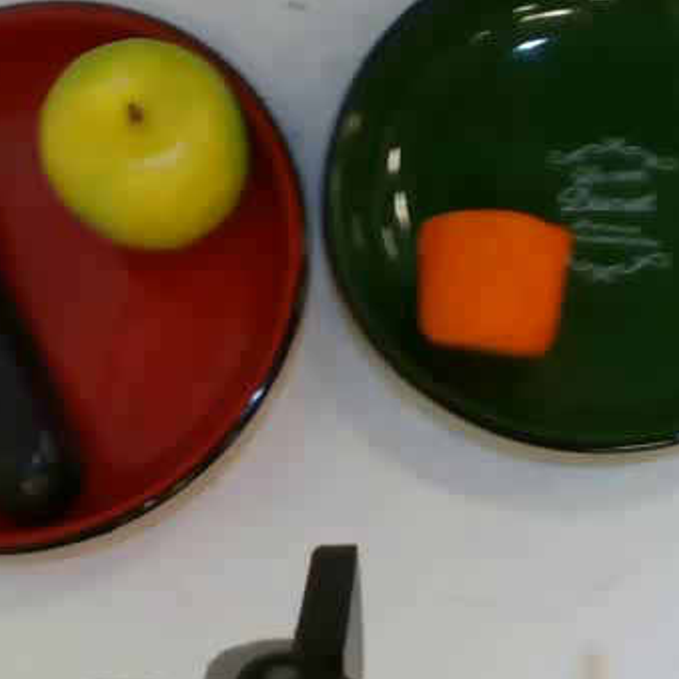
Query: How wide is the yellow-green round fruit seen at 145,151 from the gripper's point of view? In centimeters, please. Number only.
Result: 7.9
